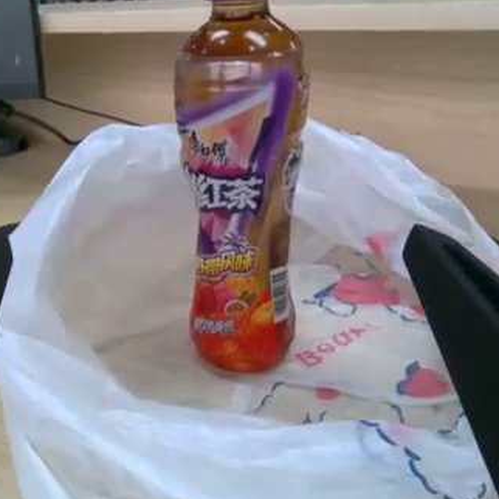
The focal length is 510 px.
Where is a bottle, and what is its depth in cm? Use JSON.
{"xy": [240, 86], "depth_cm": 22.2}
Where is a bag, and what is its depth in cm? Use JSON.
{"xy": [154, 436], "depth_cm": 22.6}
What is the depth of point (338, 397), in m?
0.294
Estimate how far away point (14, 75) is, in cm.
53.0
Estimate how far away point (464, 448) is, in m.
0.224
